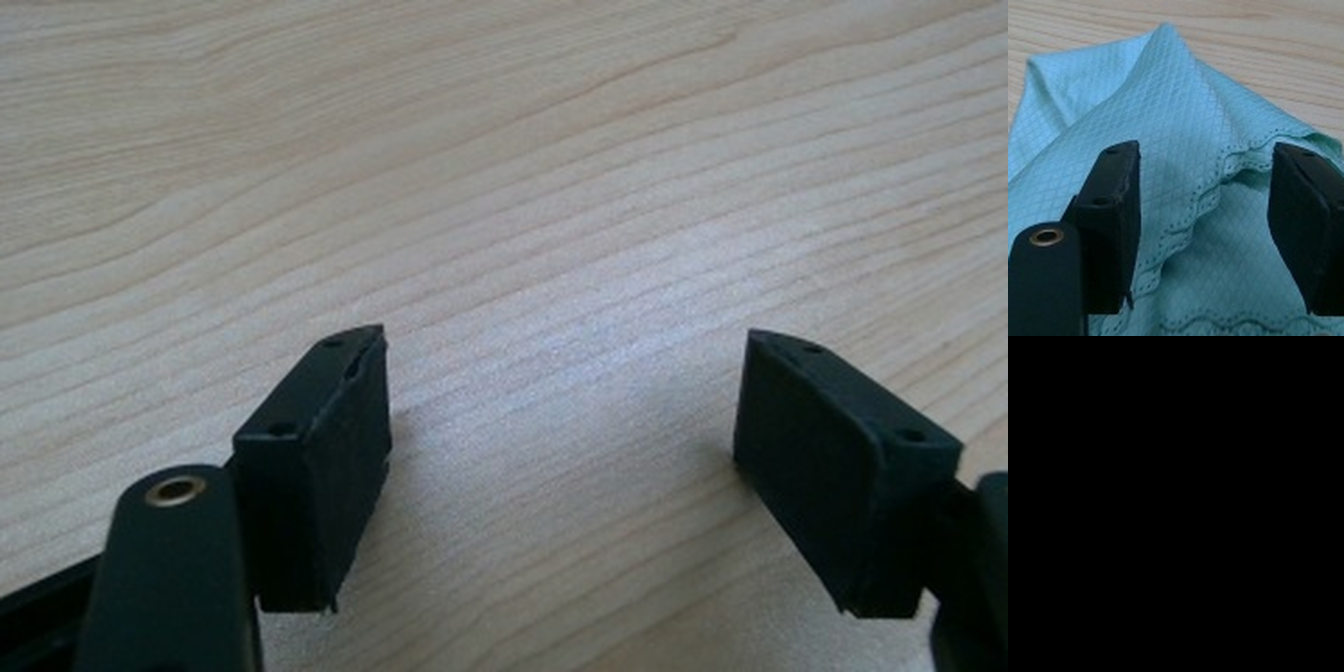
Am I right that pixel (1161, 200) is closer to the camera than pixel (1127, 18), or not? Yes.
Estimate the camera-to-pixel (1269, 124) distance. It's 125mm away.
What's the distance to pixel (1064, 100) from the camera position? 152mm from the camera.
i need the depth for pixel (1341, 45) Estimated at 169mm.
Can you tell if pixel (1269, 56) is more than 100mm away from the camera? Yes.
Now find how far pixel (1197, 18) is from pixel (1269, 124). roughly 81mm
